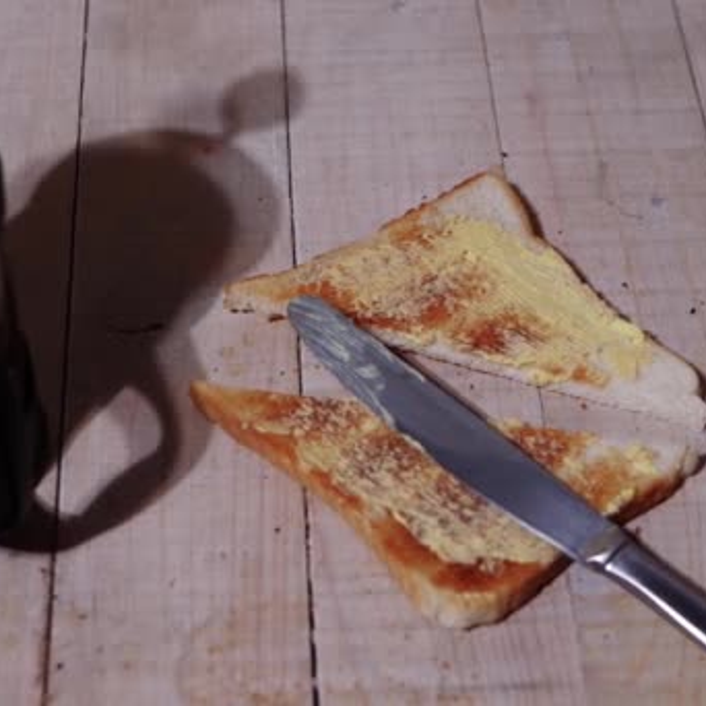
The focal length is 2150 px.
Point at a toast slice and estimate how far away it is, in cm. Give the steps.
Location: (430, 502)
Opposite edges: (199, 407), (657, 502)
Size in pixels = √((657 − 199)² + (502 − 407)²) = 468 px
Real size ≈ 13.5 cm
Depth = focal length × real size / size in pixels = 2150 × 13.5 / 468 = 62.0 cm
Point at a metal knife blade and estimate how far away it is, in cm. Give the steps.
Location: (451, 434)
Opposite edges: (290, 306), (607, 550)
Size in pixels = √((607 − 290)² + (550 − 306)²) = 400 px
Real size ≈ 11.5 cm
Depth = focal length × real size / size in pixels = 2150 × 11.5 / 400 = 61.8 cm
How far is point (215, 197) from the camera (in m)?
0.715
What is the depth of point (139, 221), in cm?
70.5
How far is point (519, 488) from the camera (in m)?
0.606
